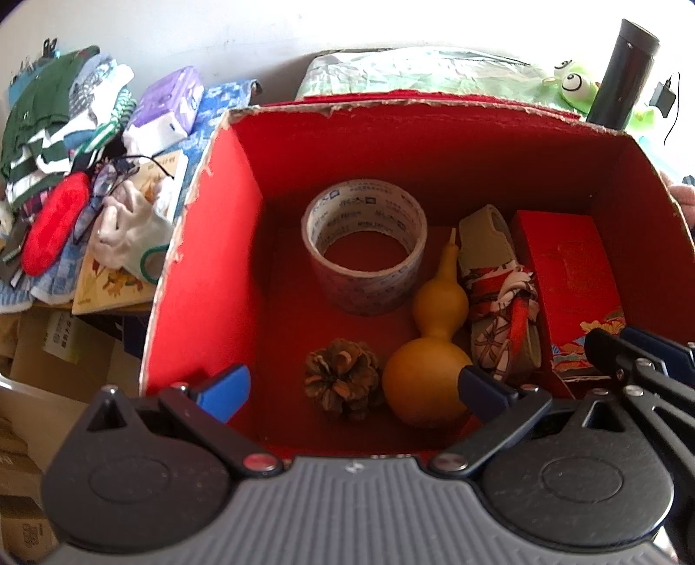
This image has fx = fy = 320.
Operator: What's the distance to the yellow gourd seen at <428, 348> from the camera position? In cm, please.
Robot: Around 18.7 centimetres.
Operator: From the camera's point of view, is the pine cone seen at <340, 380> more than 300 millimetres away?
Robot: No.
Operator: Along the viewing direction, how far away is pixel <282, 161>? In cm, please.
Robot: Around 21.3 centimetres.
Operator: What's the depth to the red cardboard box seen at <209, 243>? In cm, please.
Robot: Around 16.1 centimetres.
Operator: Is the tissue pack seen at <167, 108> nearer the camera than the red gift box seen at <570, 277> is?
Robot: No.
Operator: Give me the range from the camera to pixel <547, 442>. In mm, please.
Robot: Around 60 millimetres.
